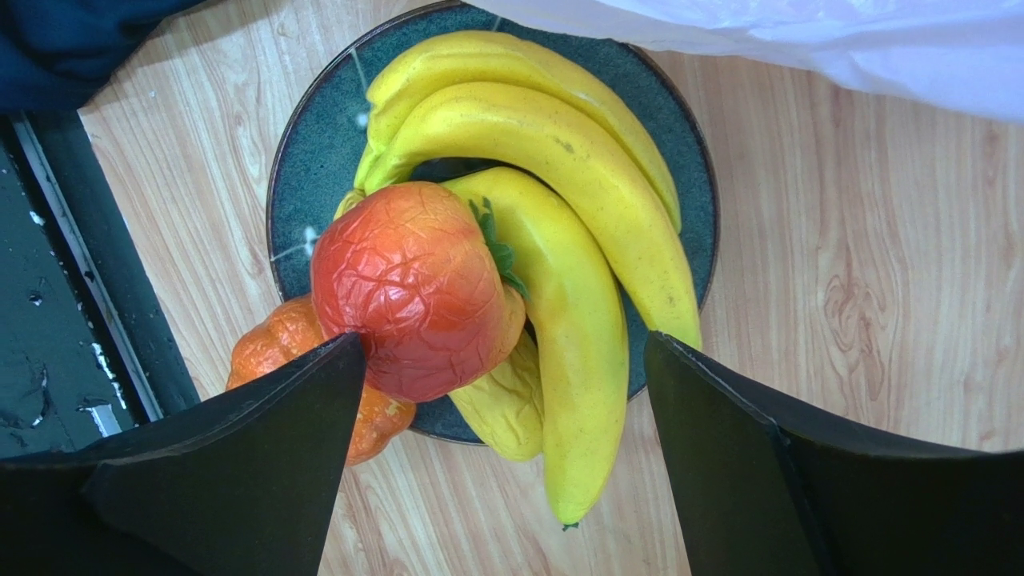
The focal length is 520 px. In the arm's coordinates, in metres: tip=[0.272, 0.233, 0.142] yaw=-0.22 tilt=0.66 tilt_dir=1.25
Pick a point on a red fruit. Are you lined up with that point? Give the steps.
Red fruit: pixel (414, 288)
Going straight down, the gripper lands at: (501, 334)
Error right in the image ≈ -0.026 m
Error up in the image ≈ 0.018 m
Image right, in the arm's axes = (cos(yaw), sin(yaw)) = (cos(-0.22), sin(-0.22)) = (0.976, -0.218)
Image up, in the arm's axes = (-sin(yaw), cos(yaw)) = (0.218, 0.976)
Move = error right × image right + error up × image up = -0.026 × (0.976, -0.218) + 0.018 × (0.218, 0.976) = (-0.021, 0.023) m
Goal = tip + move = (0.272, 0.233) + (-0.021, 0.023) = (0.251, 0.256) m
Length of the move = √((-0.021)² + 0.023²) = 0.031 m
Lined up (within 0.02 m)? 0.031 ≥ 0.02, so no
